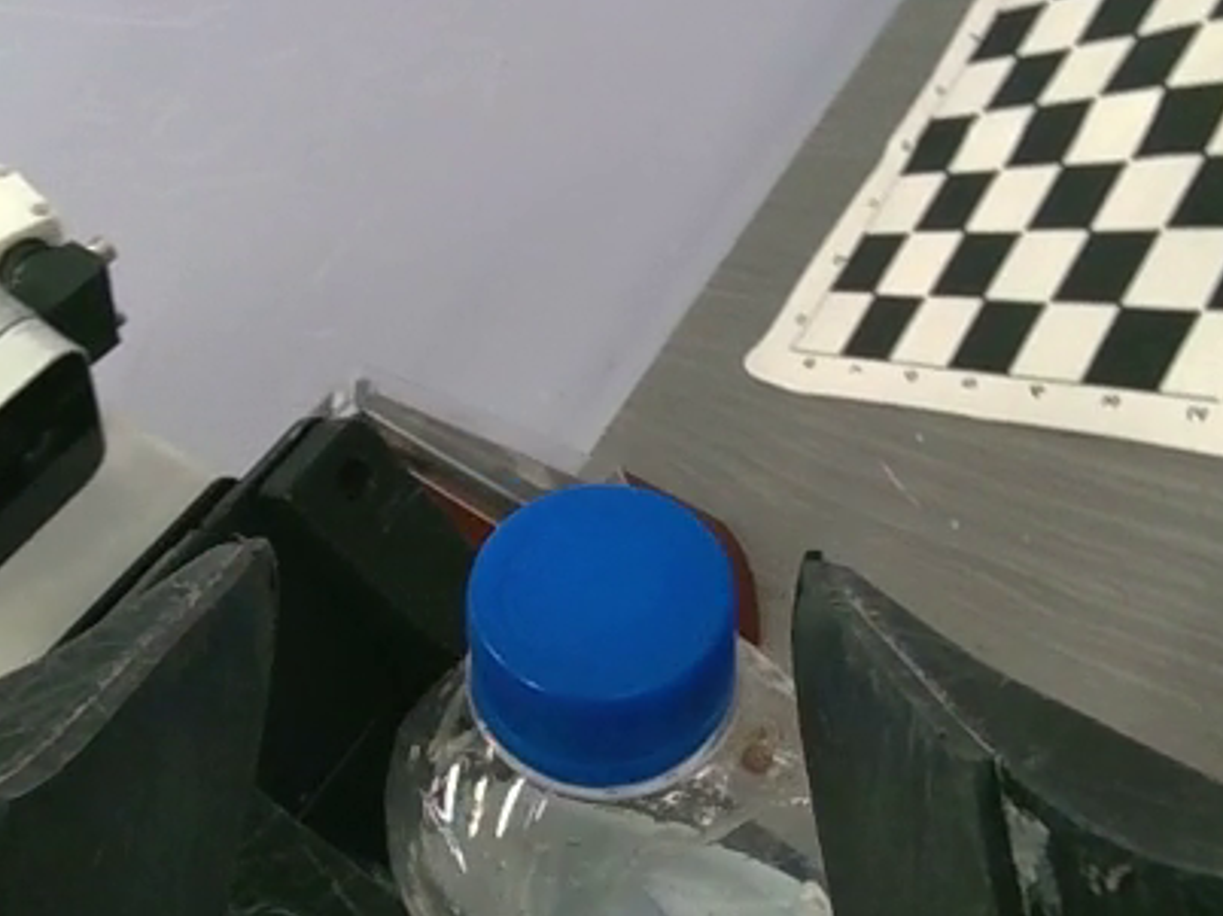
In cm, what is the displacement from the camera's optical center to the bottle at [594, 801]? Use the axes x forward, y left, z up. -> 15.8, -0.5, -4.4
